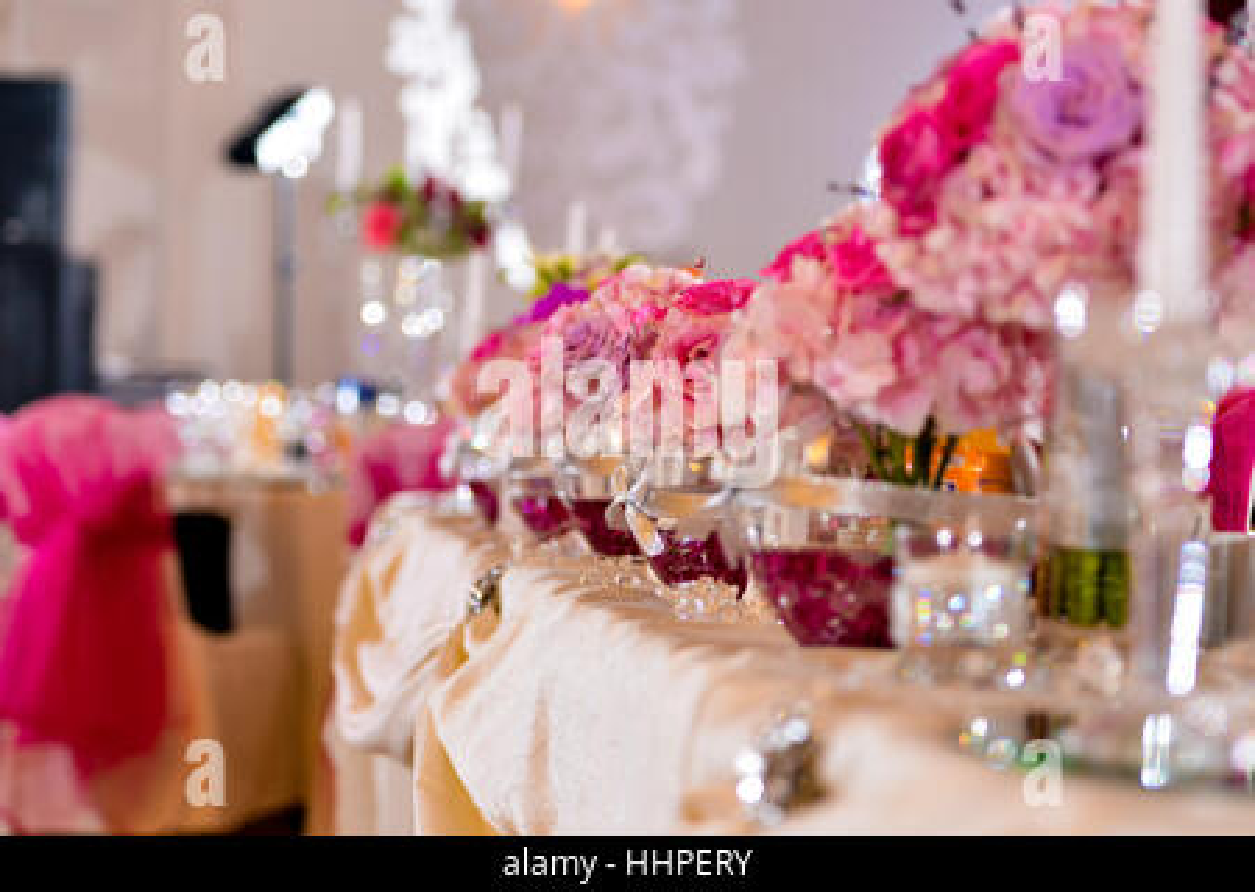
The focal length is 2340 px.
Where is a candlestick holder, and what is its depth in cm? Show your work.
Location: (1164, 572)
Opposite edges: (1158, 784), (1181, 321)
Size in pixels = sqrt((1181 - 1158)**2 + (784 - 321)**2) = 464 px
Actual size ~ 24.0 cm
Depth = focal length * actual size / size in pixels = 2340 * 24.0 / 464 = 121.0 cm
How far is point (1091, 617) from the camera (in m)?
1.31
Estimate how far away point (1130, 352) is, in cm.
122.5
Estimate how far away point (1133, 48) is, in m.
1.28
